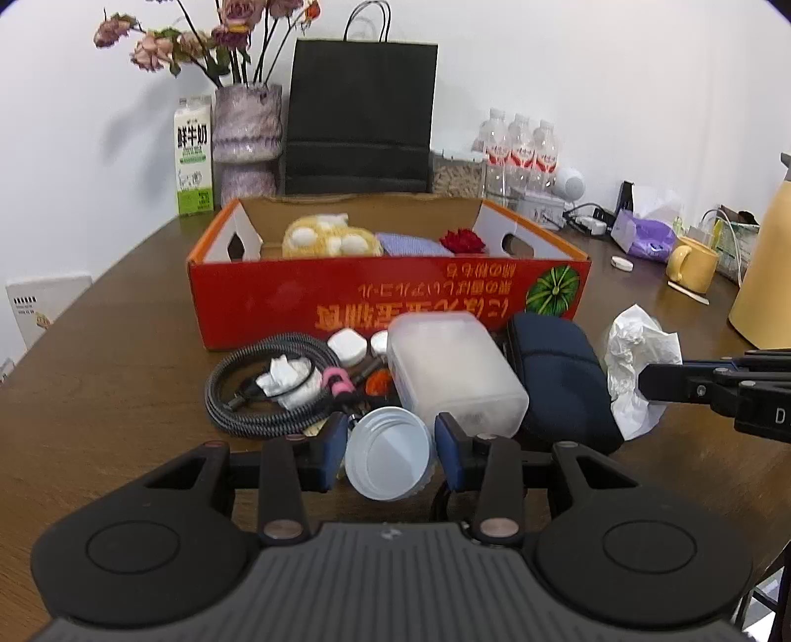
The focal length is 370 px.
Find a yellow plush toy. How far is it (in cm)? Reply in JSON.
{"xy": [327, 237], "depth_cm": 34.6}
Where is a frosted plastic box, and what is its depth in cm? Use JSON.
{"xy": [450, 366], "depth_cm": 20.2}
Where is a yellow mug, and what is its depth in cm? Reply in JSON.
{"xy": [692, 262], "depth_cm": 47.4}
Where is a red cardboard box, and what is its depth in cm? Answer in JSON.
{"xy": [277, 301], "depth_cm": 24.5}
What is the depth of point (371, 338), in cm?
28.0
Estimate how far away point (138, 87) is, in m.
0.525
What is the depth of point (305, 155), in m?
0.585
